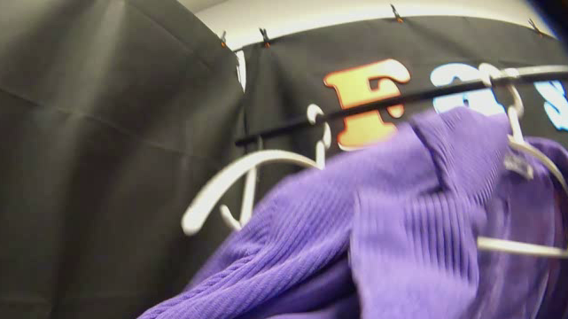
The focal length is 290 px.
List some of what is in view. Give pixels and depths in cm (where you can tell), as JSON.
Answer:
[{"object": "black rail", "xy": [321, 122], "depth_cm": 33.1}, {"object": "white hanger", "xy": [556, 169]}, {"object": "purple ribbed jacket", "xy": [373, 289]}]

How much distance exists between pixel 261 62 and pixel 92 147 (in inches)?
25.84

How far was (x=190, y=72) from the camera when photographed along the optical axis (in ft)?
2.197

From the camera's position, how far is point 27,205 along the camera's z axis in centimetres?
26.2

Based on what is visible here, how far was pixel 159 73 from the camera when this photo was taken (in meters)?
0.559

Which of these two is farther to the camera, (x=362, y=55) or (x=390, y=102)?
(x=362, y=55)

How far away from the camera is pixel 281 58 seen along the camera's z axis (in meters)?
0.858

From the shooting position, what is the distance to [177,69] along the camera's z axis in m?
0.620

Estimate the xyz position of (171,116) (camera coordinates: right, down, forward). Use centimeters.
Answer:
(-23.8, -11.2, 57.7)

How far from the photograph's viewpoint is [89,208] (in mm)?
362

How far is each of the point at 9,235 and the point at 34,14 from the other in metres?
0.414

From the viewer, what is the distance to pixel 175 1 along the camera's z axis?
64.2cm

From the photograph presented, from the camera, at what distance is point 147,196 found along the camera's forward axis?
1.590 ft

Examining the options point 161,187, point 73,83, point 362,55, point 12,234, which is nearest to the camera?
point 12,234

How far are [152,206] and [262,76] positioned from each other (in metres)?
0.585

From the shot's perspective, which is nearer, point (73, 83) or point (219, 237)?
point (73, 83)

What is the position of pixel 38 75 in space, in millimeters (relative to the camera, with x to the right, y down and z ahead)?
(-345, -166, 292)

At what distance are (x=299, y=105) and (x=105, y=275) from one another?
663 mm
